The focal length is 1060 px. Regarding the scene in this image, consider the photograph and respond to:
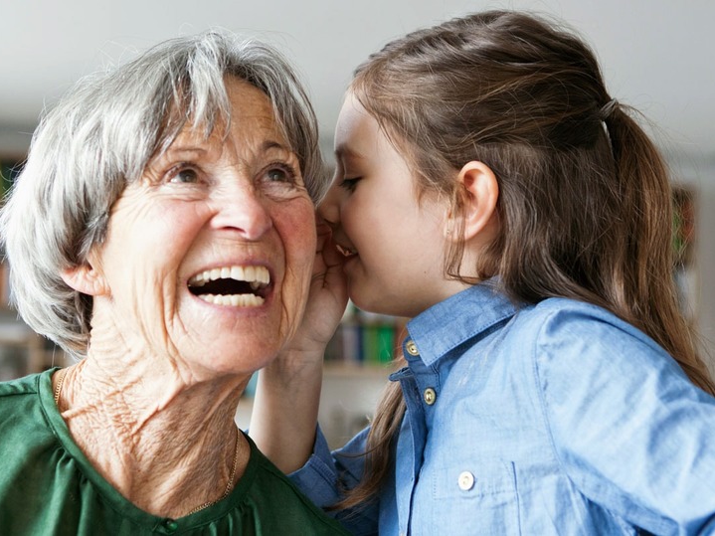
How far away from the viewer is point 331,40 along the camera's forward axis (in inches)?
215

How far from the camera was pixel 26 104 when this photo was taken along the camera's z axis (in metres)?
6.62

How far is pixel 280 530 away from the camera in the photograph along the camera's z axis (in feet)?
4.72

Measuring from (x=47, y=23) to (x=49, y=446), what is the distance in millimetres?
4329

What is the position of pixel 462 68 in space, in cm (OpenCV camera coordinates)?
(16, -30, 163)

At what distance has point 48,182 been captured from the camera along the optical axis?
1.35 meters

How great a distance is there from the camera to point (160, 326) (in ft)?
4.22

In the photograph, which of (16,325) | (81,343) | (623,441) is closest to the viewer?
(623,441)

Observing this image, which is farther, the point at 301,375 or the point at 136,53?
the point at 301,375

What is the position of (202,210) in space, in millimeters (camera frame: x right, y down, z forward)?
(-189, -70, 1282)

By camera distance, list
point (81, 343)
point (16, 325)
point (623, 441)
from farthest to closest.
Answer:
point (16, 325) > point (81, 343) > point (623, 441)

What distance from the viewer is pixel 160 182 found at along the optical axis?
50.7 inches

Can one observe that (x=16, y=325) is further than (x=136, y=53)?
Yes

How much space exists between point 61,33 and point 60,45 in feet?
0.63

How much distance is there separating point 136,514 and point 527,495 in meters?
0.49

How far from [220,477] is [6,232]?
1.53ft

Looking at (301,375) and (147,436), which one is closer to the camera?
(147,436)

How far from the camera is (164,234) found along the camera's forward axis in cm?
126

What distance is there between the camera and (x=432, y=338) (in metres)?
1.58

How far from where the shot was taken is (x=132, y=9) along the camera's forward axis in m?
5.07

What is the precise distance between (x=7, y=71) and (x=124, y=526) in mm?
5168

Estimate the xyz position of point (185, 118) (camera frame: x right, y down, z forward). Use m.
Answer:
(-0.21, -0.19, 1.31)

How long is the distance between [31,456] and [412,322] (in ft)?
2.00
